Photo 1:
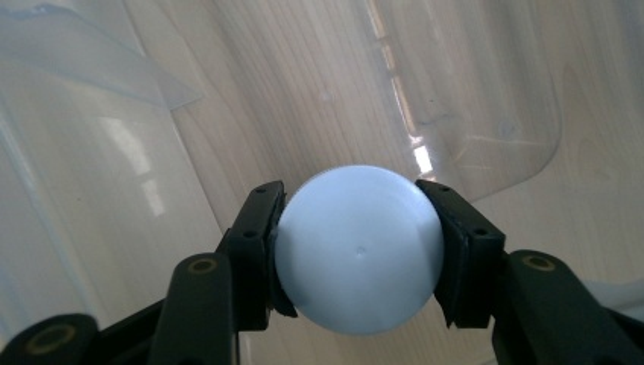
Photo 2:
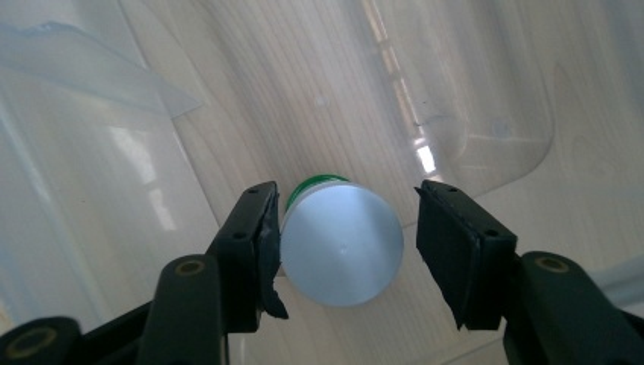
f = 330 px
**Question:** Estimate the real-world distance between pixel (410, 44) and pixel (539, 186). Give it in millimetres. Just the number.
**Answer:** 98

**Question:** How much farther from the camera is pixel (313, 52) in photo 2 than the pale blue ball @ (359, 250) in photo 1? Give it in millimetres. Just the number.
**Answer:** 78

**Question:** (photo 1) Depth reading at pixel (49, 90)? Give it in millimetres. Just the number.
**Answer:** 143

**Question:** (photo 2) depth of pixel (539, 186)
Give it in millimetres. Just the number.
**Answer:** 170

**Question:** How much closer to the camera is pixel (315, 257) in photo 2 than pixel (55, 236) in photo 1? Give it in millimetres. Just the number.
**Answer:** 44

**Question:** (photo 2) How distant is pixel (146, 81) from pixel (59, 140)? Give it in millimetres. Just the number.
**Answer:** 48

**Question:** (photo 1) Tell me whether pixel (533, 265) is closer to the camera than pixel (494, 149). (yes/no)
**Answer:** Yes

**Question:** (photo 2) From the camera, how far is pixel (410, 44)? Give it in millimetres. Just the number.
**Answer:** 158

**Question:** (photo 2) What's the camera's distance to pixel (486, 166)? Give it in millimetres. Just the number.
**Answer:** 167

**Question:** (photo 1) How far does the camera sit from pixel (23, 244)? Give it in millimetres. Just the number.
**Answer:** 149

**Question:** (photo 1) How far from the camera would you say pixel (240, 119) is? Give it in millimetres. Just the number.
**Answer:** 151

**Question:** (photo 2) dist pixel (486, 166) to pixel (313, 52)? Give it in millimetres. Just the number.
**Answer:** 103

